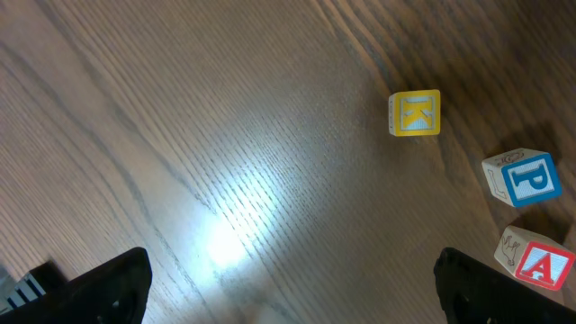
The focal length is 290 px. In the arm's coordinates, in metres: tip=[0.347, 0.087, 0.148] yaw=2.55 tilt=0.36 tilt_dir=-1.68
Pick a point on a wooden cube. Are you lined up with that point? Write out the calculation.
Wooden cube: pixel (533, 256)
Where the gripper would land: (320, 177)
Offset right in the picture ≈ 0.149 m
Offset up in the picture ≈ -0.042 m
Picture right, in the arm's axes = (cos(yaw), sin(yaw)) = (cos(2.55), sin(2.55)) = (-0.830, 0.558)
Picture up, in the arm's axes = (-sin(yaw), cos(yaw)) = (-0.558, -0.830)
Move = offset right × picture right + offset up × picture up = 0.149 × (-0.830, 0.558) + (-0.042) × (-0.558, -0.830) = (-0.100, 0.118) m
New position = tip + move = (0.347, 0.087) + (-0.100, 0.118) = (0.247, 0.205) m
Distance to move = √((-0.100)² + 0.118²) = 0.155 m
Lined up (within 0.02 m)? 0.155 ≥ 0.02, so no
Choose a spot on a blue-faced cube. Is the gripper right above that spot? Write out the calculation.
Blue-faced cube: pixel (520, 175)
Where the gripper would land: (320, 177)
Offset right in the picture ≈ 0.134 m
Offset up in the picture ≈ 0.014 m
Picture right, in the arm's axes = (cos(yaw), sin(yaw)) = (cos(2.55), sin(2.55)) = (-0.830, 0.558)
Picture up, in the arm's axes = (-sin(yaw), cos(yaw)) = (-0.558, -0.830)
Move = offset right × picture right + offset up × picture up = 0.134 × (-0.830, 0.558) + 0.014 × (-0.558, -0.830) = (-0.119, 0.063) m
New position = tip + move = (0.347, 0.087) + (-0.119, 0.063) = (0.228, 0.150) m
Distance to move = √((-0.119)² + 0.063²) = 0.135 m
Lined up (within 0.02 m)? 0.135 ≥ 0.02, so no
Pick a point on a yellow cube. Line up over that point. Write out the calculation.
Yellow cube: pixel (412, 104)
Where the gripper would land: (320, 177)
Offset right in the picture ≈ 0.063 m
Offset up in the picture ≈ 0.059 m
Picture right, in the arm's axes = (cos(yaw), sin(yaw)) = (cos(2.55), sin(2.55)) = (-0.830, 0.558)
Picture up, in the arm's axes = (-sin(yaw), cos(yaw)) = (-0.558, -0.830)
Move = offset right × picture right + offset up × picture up = 0.063 × (-0.830, 0.558) + 0.059 × (-0.558, -0.830) = (-0.085, -0.014) m
New position = tip + move = (0.347, 0.087) + (-0.085, -0.014) = (0.262, 0.073) m
Distance to move = √((-0.085)² + (-0.014)²) = 0.086 m
Already lined up (within 0.02 m)? 0.086 ≥ 0.02, so no
